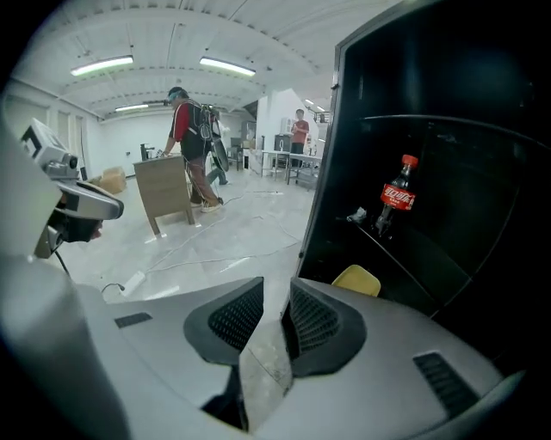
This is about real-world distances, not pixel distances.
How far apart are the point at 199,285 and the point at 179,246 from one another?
1.627 ft

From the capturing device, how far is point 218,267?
2.922 feet

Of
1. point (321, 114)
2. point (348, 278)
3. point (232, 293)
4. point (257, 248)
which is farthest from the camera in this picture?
point (321, 114)

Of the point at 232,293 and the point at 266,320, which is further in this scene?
the point at 266,320

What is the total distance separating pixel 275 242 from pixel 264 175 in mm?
2971

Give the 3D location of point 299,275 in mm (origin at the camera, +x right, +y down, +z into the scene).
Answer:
(68, 175, 367)

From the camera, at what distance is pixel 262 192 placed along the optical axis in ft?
7.93

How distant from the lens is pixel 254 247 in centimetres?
112.9

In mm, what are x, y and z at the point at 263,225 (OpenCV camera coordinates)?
(-150, 95, 1454)

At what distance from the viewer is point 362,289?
0.31 meters

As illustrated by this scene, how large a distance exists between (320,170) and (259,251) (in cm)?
96.0

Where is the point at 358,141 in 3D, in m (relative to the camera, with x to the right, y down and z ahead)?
(0.150, -0.138, 0.195)

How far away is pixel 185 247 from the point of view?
1.01 metres

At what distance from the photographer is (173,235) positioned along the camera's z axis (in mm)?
1118

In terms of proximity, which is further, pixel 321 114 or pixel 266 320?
pixel 321 114

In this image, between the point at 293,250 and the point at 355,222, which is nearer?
the point at 355,222

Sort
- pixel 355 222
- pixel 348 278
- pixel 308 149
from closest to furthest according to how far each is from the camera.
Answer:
1. pixel 355 222
2. pixel 348 278
3. pixel 308 149

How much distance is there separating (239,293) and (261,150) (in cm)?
416.1

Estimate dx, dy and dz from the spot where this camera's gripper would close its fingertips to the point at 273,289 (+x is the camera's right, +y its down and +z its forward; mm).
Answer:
(-13, 423, 688)

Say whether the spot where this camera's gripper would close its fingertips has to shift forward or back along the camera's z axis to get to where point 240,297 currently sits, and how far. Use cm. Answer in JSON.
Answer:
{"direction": "back", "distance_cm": 3.0}

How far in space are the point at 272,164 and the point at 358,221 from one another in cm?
377.7

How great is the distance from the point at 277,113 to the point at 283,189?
8.352 ft

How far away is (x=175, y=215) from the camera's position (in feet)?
4.68

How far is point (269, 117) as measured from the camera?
321.7cm

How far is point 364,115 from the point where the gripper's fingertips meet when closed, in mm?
291

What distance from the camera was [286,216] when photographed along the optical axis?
1.70 metres

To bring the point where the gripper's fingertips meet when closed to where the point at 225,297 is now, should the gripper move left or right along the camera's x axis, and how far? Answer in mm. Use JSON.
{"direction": "left", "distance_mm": 25}
